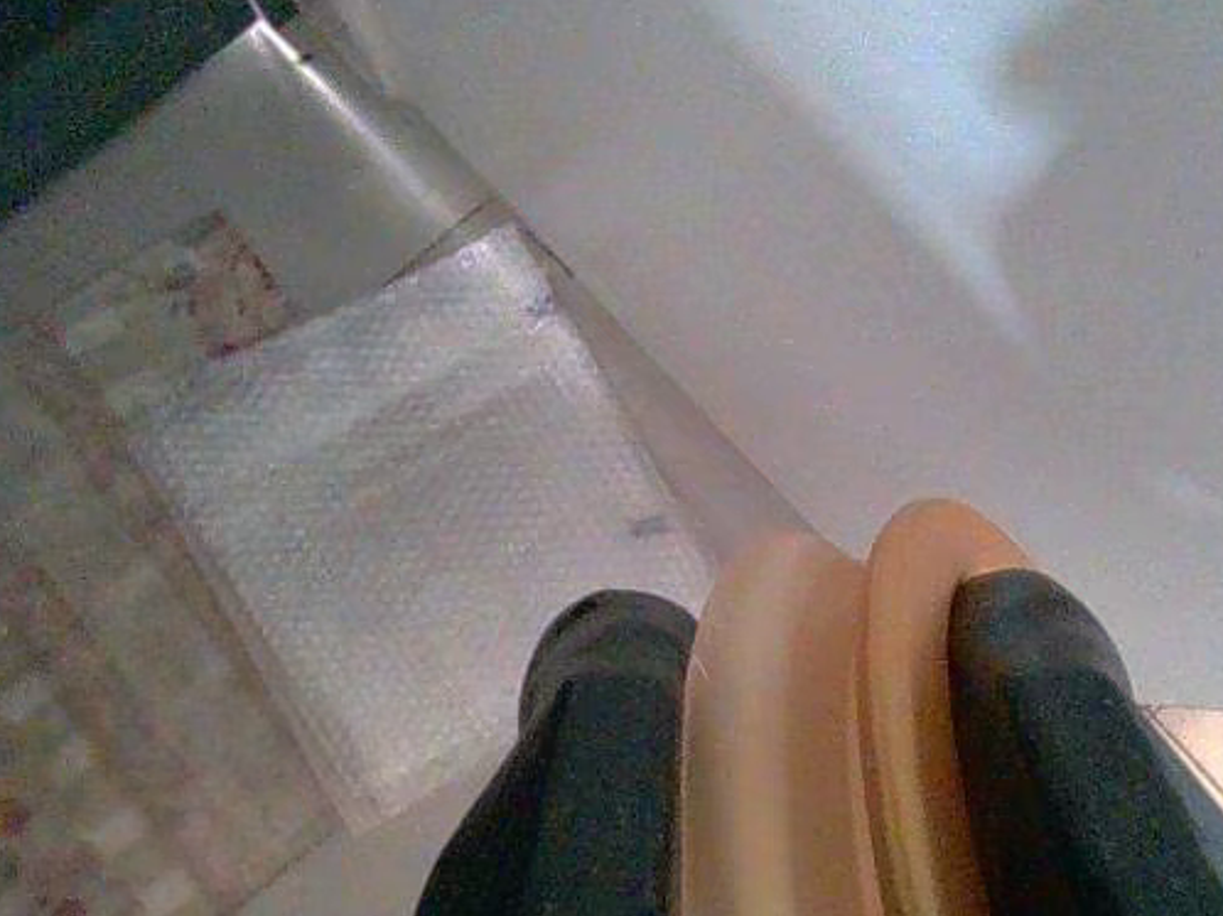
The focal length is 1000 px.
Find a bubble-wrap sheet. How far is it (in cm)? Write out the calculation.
Pixel: (399, 482)
Edge pixels: (241, 625), (619, 410)
Apparent size = √((619 − 241)² + (625 − 410)²) = 435 px
True size ≈ 28.6 cm
Depth = focal length × true size ÷ apparent size = 1000 × 28.6 ÷ 435 = 65.7 cm
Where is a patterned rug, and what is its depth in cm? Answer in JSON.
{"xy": [131, 789], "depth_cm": 63.4}
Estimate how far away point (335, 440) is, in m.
0.659
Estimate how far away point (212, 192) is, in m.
0.669
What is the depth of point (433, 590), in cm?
65.6
